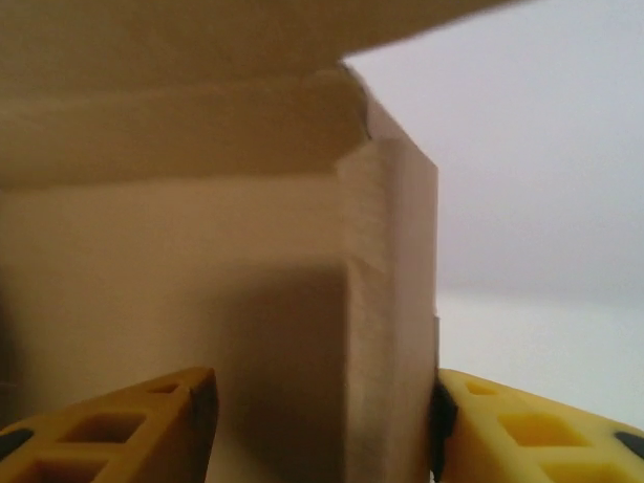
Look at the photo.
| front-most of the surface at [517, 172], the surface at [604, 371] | The surface at [604, 371]. |
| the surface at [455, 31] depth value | 35.7 cm. |
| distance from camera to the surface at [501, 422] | 6.8 cm. |
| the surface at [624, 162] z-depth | 25.5 cm. |
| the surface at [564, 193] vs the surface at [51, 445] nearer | The surface at [51, 445]. |
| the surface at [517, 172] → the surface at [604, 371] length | 13.4 cm. |
